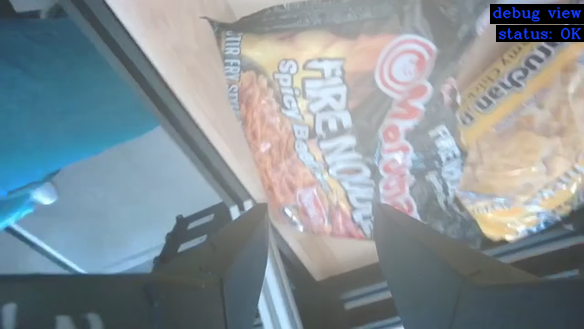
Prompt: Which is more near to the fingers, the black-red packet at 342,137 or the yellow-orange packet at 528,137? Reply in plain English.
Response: Go with the black-red packet.

